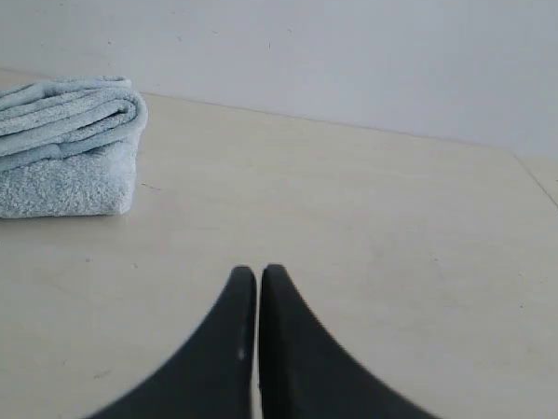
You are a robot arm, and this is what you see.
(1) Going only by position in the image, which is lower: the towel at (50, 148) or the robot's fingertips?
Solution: the robot's fingertips
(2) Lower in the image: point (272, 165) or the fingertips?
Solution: the fingertips
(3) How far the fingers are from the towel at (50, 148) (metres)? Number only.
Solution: 0.337
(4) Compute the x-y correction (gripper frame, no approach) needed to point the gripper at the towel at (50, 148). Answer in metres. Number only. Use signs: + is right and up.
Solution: [-0.179, -0.045]
